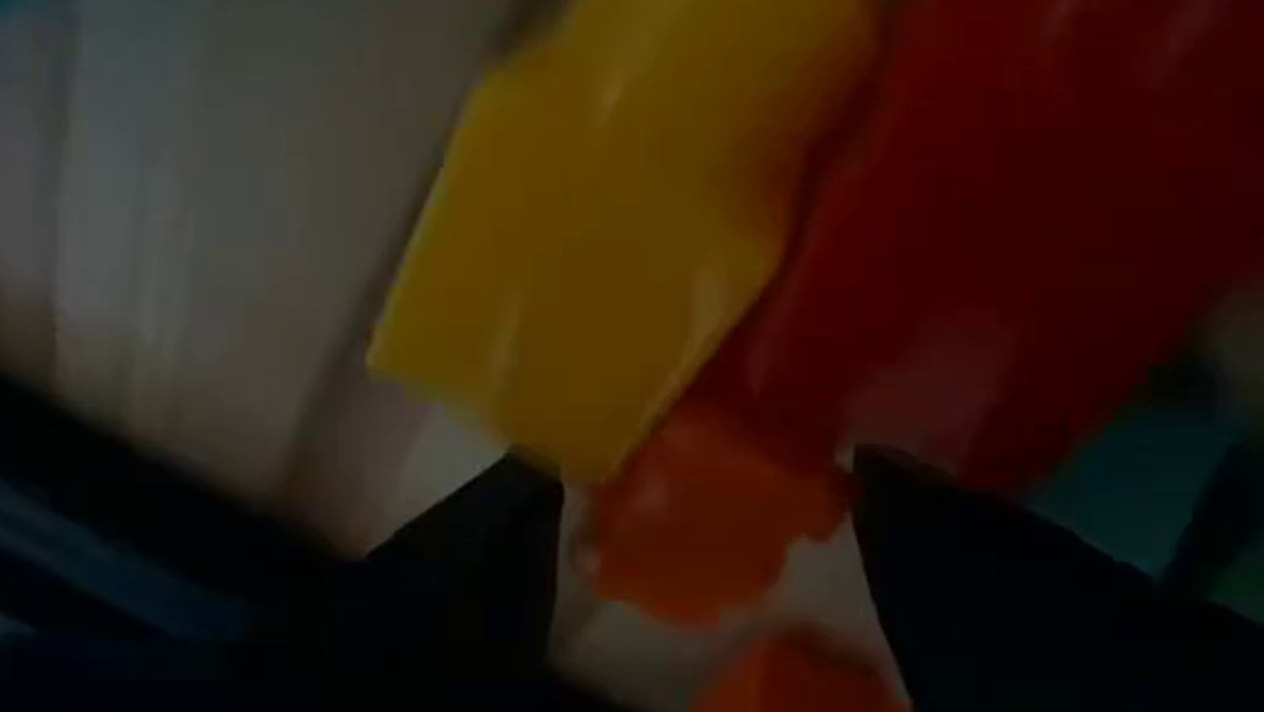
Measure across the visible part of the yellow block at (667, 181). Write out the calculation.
Real span ≈ 3.1 cm
Endpoints: (484, 80), (783, 246)
Span in the image = √((783 − 484)² + (246 − 80)²) = 342 px
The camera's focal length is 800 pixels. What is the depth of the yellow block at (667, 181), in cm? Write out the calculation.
Depth = focal length × real span / span in the image = 800 × 3.1 / 342 = 7.3 cm
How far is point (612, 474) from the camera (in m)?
0.094
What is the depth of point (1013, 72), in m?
0.059
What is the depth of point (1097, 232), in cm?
6.3
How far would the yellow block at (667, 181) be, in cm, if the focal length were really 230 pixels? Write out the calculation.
Depth = focal length × real span / span in the image = 230 × 3.1 / 342 = 2.1 cm
